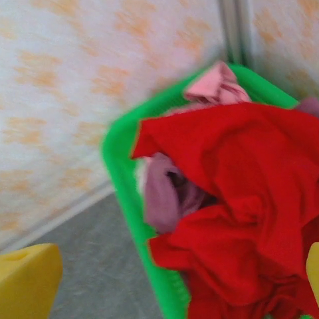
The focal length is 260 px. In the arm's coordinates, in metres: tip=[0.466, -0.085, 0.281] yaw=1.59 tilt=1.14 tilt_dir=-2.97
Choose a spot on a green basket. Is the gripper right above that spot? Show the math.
Green basket: pixel (117, 166)
Spot straight below the gripper: (244, 316)
Offset right in the image ≈ -0.152 m
Offset up in the image ≈ 0.188 m
Image right, in the arm's axes = (cos(yaw), sin(yaw)) = (cos(1.59), sin(1.59)) = (-0.019, 1.000)
Image up, in the arm's axes = (-sin(yaw), cos(yaw)) = (-1.000, -0.019)
Move = offset right × image right + offset up × image up = -0.152 × (-0.019, 1.000) + 0.188 × (-1.000, -0.019) = (-0.185, -0.156) m
New position = tip + move = (0.466, -0.085) + (-0.185, -0.156) = (0.281, -0.241) m
Length of the move = √((-0.185)² + (-0.156)²) = 0.242 m
Lined up (within 0.02 m)? 0.242 ≥ 0.02, so no
